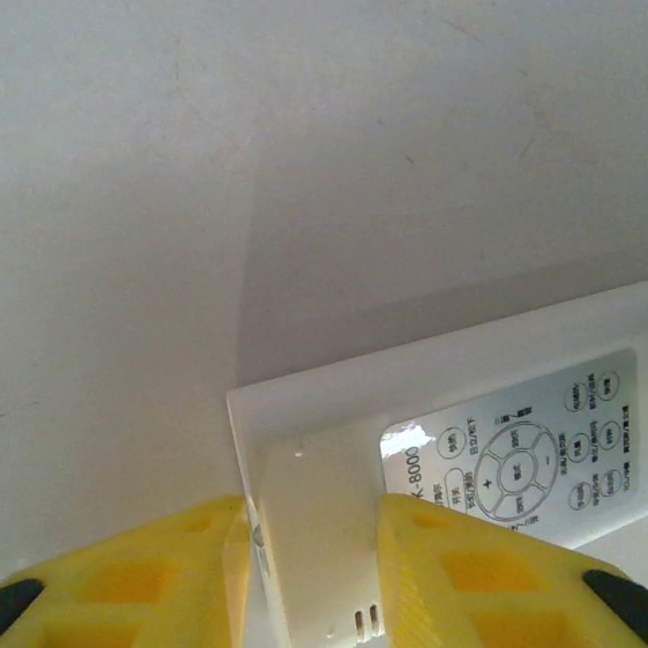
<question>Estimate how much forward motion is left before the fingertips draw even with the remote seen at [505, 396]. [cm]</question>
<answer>Approx. 1.3 cm</answer>
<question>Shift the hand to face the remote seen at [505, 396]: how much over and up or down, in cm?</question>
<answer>Right: 3.6 cm, up: 1.8 cm</answer>
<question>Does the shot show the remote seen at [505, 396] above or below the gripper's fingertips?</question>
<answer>Above</answer>
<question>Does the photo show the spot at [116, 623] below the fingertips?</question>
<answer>Yes</answer>
